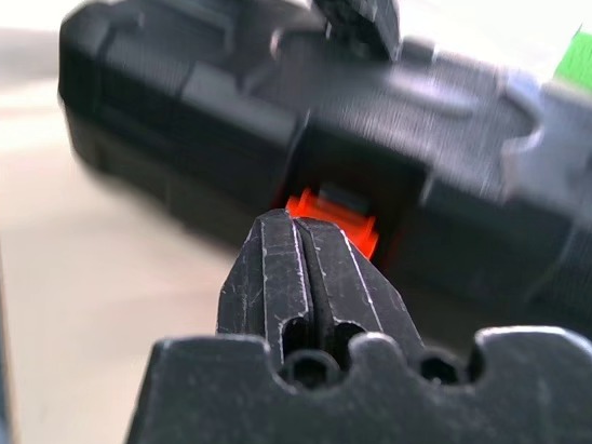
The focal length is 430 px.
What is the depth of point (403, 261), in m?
0.127
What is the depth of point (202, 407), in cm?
4.2
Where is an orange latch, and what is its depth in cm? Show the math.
Position in the image: (358, 226)
Edges: (295, 196), (377, 241)
Size in the image = √((377 − 295)² + (241 − 196)²) = 94 px
Real size ≈ 2.8 cm
Distance from the camera = focal length × real size / size in the image = 430 × 2.8 / 94 = 12.8 cm
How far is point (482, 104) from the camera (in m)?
0.156
